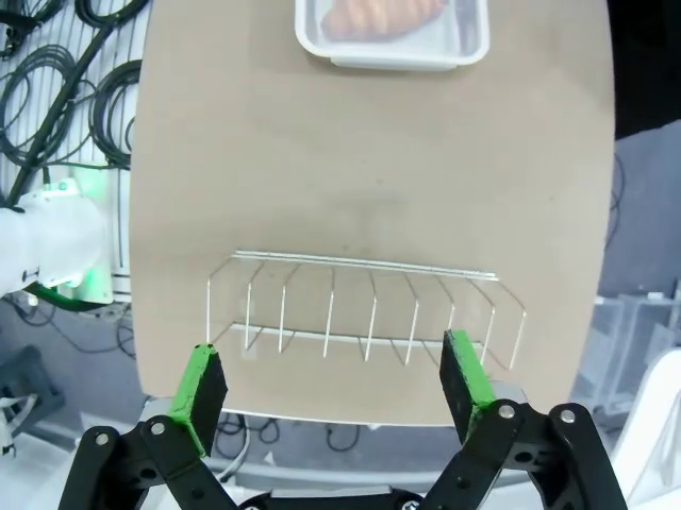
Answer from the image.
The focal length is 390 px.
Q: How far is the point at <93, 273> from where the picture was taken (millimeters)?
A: 577 millimeters
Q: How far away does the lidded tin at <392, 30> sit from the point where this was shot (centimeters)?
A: 37.9 centimeters
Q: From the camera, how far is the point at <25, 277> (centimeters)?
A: 40.0 centimeters
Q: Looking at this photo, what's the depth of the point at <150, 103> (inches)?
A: 15.5 inches
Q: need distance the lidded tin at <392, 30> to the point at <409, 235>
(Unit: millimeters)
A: 236 millimeters
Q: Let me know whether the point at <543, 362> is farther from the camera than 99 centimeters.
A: nope
